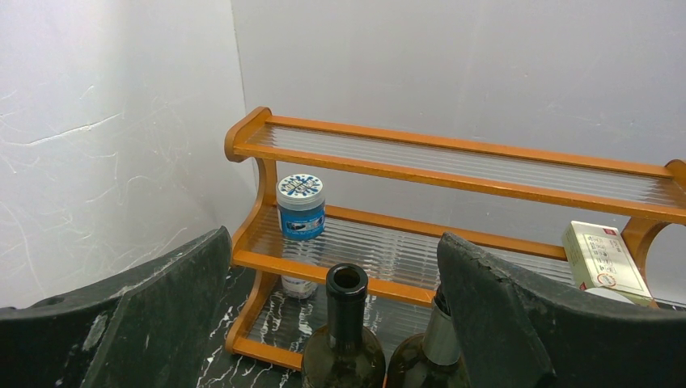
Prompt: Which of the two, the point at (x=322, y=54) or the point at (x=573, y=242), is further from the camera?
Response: My answer is the point at (x=322, y=54).

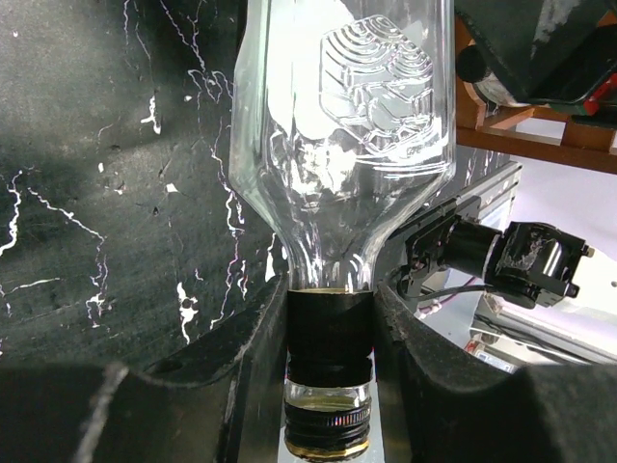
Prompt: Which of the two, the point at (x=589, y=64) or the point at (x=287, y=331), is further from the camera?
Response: My answer is the point at (x=589, y=64).

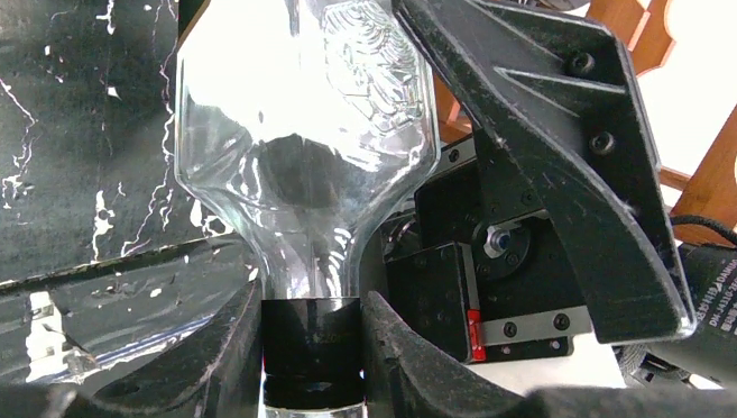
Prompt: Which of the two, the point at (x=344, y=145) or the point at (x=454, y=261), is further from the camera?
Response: My answer is the point at (x=454, y=261).

